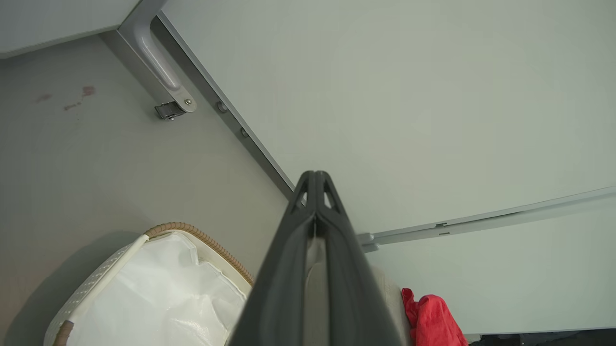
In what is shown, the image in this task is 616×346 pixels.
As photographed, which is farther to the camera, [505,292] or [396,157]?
[505,292]

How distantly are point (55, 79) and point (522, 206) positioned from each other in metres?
1.19

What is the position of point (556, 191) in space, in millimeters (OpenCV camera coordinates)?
(712, 77, 633)

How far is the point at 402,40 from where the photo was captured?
483mm

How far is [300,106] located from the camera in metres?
0.62

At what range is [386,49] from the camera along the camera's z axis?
1.640 feet

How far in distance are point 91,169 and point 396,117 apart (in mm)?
653

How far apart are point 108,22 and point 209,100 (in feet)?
1.03

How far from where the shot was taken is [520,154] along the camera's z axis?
588mm

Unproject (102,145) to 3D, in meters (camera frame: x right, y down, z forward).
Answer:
(-0.387, -0.036, 0.425)

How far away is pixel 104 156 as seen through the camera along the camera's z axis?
423 mm

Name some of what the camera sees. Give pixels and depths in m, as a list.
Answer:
- clothing [432,320]: 0.520 m

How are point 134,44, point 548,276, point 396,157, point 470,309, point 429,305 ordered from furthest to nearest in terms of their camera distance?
point 470,309 > point 548,276 > point 396,157 > point 429,305 > point 134,44

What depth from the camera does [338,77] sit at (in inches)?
21.91

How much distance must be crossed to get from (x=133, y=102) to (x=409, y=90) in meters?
0.62

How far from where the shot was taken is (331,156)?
0.70 m

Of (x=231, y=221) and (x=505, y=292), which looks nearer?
(x=231, y=221)

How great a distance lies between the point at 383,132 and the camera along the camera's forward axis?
0.63m
